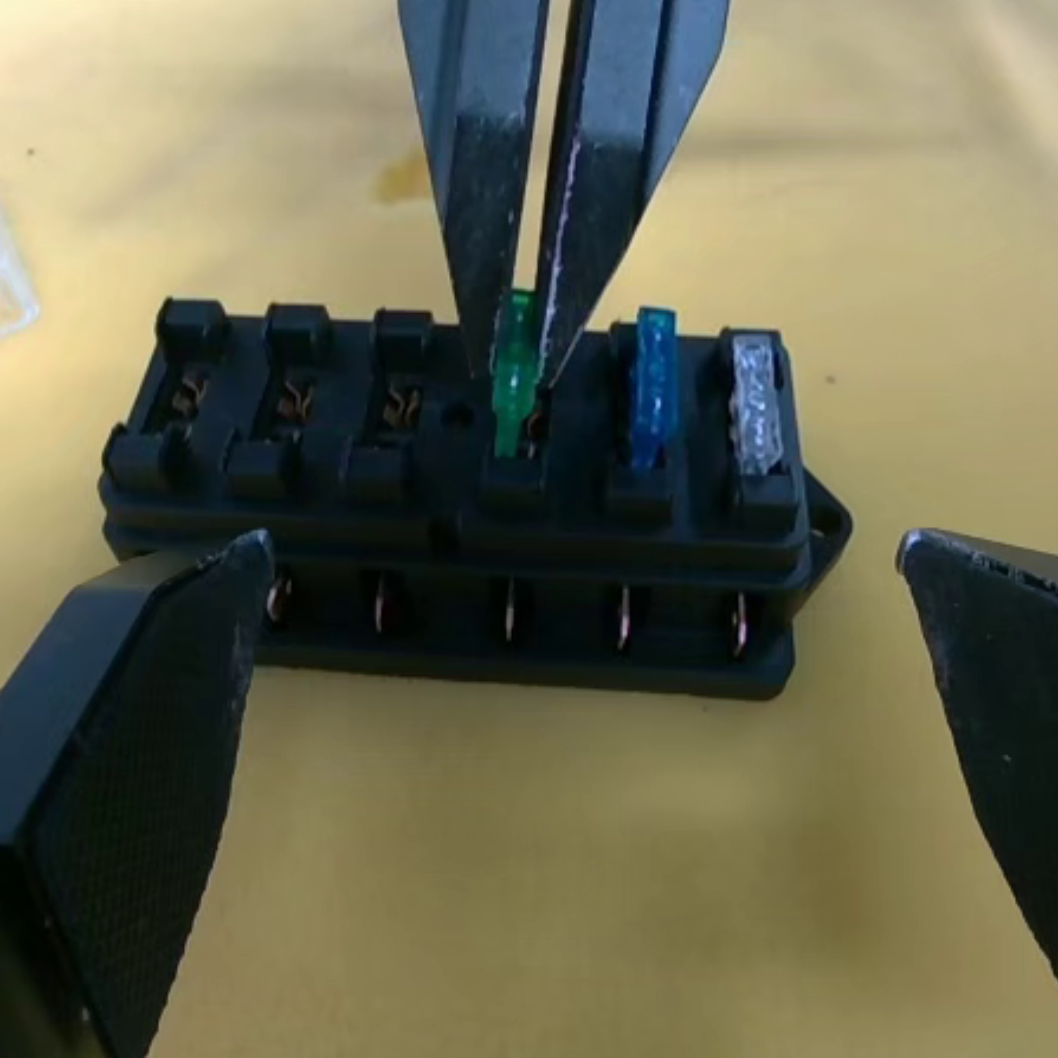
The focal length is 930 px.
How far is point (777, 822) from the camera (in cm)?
10.9
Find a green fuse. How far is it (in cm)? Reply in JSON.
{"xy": [514, 384], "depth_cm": 10.5}
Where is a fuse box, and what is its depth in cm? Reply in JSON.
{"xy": [465, 493], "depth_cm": 10.9}
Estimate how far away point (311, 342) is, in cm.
11.8
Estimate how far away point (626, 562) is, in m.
0.109
